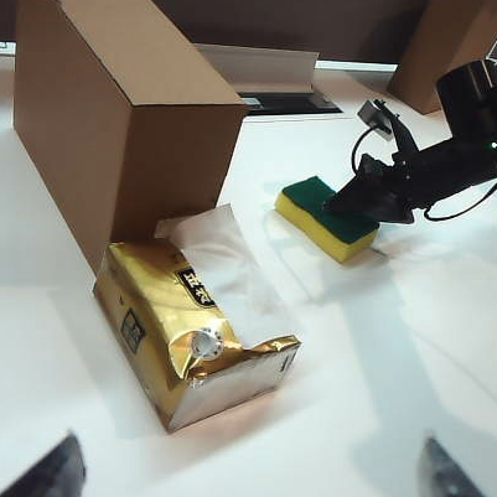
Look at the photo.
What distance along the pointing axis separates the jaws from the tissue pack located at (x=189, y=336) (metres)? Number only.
0.232
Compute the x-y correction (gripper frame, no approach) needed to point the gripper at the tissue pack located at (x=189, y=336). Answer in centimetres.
left 7.1; down 16.6
